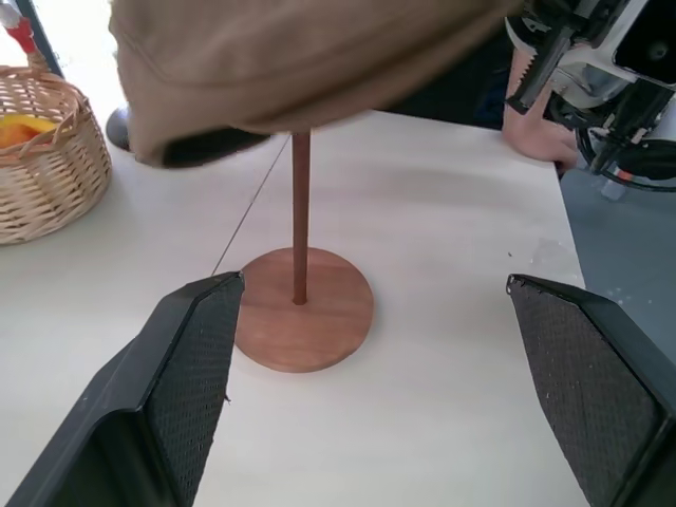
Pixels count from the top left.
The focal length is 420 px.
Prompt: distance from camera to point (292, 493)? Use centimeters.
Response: Around 27.2 centimeters.

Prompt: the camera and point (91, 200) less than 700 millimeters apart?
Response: Yes.

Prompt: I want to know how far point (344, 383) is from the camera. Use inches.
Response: The camera is 13.0 inches from point (344, 383).

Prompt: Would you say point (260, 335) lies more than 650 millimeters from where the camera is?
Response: No.

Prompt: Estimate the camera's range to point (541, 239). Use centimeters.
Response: About 47.2 centimeters.

